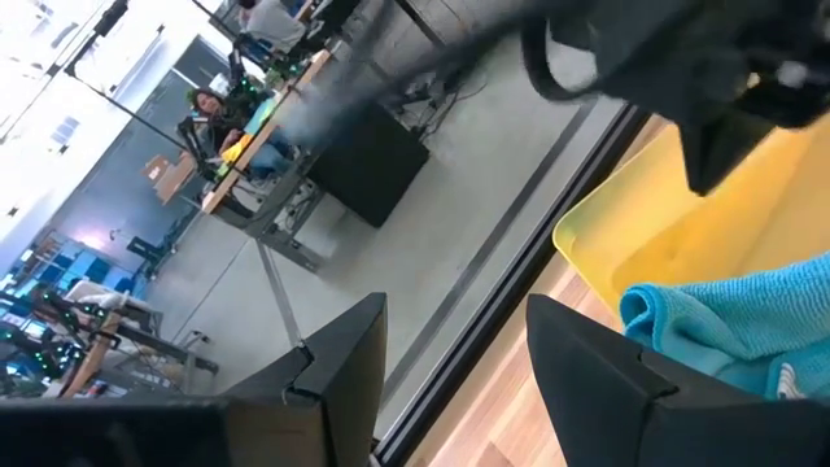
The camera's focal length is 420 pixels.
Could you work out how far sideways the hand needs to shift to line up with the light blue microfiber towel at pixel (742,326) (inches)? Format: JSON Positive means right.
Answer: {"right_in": 5.7}
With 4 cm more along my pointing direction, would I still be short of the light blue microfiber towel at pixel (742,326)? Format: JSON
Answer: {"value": true}
